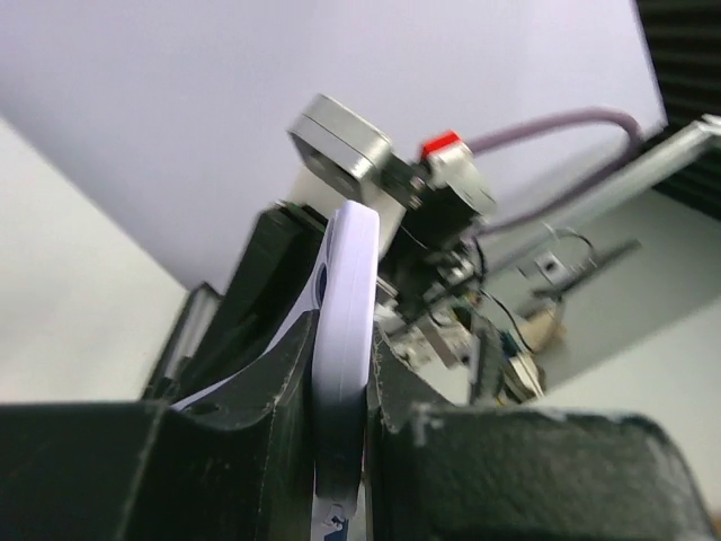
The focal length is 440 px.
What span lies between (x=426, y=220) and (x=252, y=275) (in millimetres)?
112

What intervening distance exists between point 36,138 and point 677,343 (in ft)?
9.555

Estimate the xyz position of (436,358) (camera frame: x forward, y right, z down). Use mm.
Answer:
(1018, 180, 191)

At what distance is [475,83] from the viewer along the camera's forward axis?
0.759 meters

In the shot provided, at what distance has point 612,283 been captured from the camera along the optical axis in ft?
9.430

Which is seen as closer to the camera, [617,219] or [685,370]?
[685,370]

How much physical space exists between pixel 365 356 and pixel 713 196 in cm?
356.2

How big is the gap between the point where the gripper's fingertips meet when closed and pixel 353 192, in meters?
0.083

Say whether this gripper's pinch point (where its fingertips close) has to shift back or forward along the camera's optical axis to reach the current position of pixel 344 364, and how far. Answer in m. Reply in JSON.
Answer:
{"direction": "back", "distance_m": 0.051}

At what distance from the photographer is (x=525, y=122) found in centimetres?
81.0

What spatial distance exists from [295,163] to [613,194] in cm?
56.9

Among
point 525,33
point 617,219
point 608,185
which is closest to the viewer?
point 525,33

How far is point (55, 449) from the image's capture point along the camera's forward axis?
0.032 m

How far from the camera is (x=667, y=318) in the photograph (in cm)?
253.5

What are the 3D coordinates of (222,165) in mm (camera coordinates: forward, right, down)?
(742, -228, -185)

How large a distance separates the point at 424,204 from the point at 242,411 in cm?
20.7

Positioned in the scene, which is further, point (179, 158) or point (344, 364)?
point (179, 158)

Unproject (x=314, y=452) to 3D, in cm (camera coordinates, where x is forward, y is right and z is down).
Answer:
(10.5, -1.0, 4.2)

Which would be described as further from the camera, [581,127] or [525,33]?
[581,127]

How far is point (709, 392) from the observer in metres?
2.189

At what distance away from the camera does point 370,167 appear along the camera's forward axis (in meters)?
0.190

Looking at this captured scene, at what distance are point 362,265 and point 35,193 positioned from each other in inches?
26.17

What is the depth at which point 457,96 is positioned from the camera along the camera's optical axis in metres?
0.764

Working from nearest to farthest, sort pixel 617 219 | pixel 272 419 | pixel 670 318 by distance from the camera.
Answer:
pixel 272 419 → pixel 670 318 → pixel 617 219

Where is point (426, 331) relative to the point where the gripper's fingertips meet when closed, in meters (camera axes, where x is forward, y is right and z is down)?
(0.794, 0.150, 0.103)

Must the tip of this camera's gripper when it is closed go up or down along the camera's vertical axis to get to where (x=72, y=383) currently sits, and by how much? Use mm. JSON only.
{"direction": "down", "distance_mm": 103}

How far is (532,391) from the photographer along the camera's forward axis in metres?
2.639
